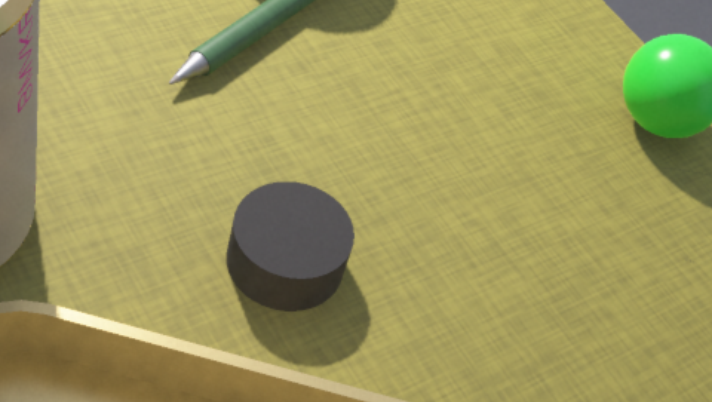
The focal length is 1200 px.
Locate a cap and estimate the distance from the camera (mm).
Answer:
(289, 245), 401 mm

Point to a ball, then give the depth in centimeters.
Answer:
[675,86], 47.0 centimeters

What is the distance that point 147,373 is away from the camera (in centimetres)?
37.3

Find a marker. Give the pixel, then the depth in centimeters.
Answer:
(281, 6), 48.8 centimeters

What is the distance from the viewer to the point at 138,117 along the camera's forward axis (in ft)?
1.471

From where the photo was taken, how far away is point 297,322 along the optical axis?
40.5 cm

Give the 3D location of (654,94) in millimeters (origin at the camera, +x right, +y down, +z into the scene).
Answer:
(119, -42, 474)

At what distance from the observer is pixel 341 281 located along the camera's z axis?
0.420 m

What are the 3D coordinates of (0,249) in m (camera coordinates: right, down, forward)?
(-0.112, 0.015, 0.384)

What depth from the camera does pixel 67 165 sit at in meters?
0.427

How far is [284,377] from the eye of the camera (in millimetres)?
362

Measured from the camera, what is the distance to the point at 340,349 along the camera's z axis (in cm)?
40.2

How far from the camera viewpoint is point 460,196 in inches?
17.96
